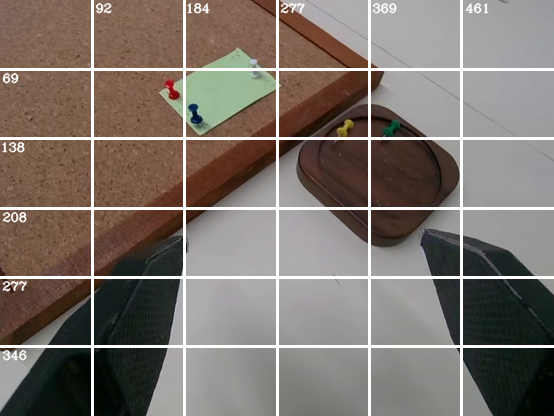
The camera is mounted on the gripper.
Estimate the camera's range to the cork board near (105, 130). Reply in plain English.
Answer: I'd estimate 8.6 inches.
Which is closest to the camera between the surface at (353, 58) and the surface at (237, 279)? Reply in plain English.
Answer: The closer one is the surface at (237, 279).
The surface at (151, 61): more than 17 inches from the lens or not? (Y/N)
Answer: N.
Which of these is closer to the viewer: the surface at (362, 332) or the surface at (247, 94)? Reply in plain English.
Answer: The surface at (362, 332), it seems.
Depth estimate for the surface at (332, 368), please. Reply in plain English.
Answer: Roughly 6.7 inches from the viewpoint.
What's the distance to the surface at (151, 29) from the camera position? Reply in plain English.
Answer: Maybe 10.7 inches.
